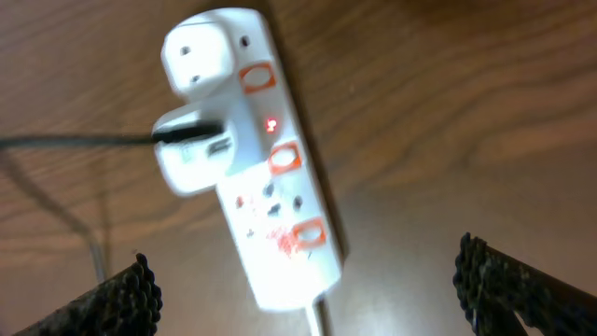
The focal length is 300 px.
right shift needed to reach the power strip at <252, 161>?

No

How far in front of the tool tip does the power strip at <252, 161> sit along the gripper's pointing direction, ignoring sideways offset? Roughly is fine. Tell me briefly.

9 cm ahead.

